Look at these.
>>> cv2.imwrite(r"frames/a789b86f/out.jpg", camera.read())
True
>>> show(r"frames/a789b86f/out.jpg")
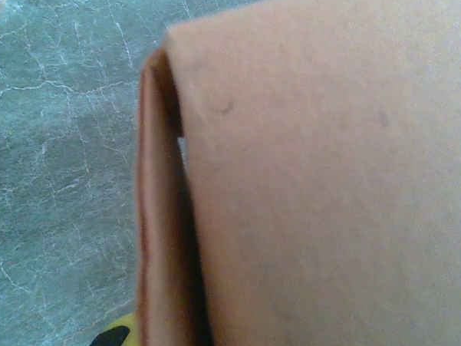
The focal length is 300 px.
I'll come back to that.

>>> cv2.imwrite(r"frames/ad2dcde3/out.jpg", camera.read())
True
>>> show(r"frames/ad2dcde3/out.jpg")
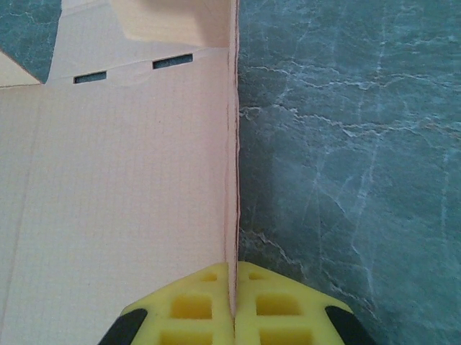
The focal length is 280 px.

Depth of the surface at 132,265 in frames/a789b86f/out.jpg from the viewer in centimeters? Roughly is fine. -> 16 centimeters.
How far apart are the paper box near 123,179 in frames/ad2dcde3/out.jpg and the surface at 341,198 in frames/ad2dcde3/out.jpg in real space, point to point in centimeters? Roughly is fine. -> My estimate is 9 centimeters.
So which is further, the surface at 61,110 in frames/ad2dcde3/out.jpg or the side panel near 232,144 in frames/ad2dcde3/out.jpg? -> The surface at 61,110 in frames/ad2dcde3/out.jpg is deeper.
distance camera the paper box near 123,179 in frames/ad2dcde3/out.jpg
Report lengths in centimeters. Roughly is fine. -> 12 centimeters, roughly.
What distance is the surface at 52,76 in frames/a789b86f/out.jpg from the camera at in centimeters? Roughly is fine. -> 13 centimeters.
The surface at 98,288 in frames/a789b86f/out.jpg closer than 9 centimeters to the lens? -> No.
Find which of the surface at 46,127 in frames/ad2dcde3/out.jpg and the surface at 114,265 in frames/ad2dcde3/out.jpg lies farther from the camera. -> The surface at 46,127 in frames/ad2dcde3/out.jpg lies farther out.
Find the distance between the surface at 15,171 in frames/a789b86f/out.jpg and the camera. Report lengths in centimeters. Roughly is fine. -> About 12 centimeters.
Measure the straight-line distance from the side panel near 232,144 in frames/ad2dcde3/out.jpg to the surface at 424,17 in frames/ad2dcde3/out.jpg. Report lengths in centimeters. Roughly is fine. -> My estimate is 9 centimeters.
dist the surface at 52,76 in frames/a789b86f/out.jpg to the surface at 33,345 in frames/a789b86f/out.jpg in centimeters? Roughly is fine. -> ~12 centimeters
